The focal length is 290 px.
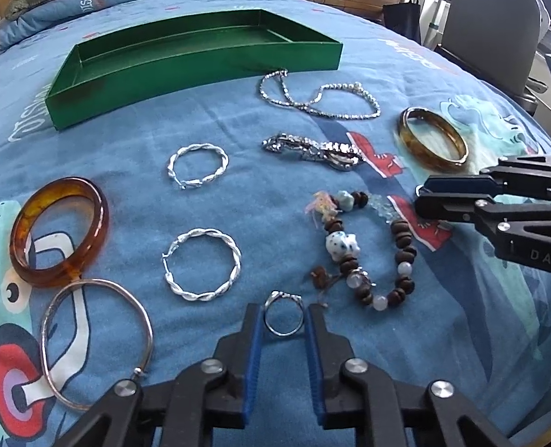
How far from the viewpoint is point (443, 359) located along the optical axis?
117mm

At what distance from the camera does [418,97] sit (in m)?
0.280

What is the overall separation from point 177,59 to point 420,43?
1.924 metres

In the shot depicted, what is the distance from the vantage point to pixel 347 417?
0.064 metres

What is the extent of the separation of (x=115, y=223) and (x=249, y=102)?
5.59 inches

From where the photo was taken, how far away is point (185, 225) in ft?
0.500

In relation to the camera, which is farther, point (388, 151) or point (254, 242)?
point (388, 151)

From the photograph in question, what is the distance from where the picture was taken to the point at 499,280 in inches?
5.92

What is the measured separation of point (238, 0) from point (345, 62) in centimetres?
61.2

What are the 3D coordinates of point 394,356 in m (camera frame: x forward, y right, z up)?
(0.117, 0.056, -0.063)

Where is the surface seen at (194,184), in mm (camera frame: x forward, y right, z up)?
(166, -48, 24)

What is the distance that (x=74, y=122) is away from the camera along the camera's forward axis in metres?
0.195

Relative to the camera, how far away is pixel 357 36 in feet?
1.411

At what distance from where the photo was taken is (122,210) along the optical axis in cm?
15.4

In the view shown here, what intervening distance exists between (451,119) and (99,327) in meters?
0.357

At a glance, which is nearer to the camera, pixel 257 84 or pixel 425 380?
pixel 425 380

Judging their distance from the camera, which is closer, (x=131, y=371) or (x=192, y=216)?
(x=131, y=371)

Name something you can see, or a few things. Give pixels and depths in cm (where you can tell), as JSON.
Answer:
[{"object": "chain necklace", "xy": [321, 99]}, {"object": "small silver ring", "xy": [283, 315]}, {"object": "silver watch", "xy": [312, 151], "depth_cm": 18.7}, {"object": "empty green tray", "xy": [194, 58], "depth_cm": 21.3}, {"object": "beaded bracelet", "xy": [362, 248]}, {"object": "thin silver bangle", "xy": [98, 341]}]
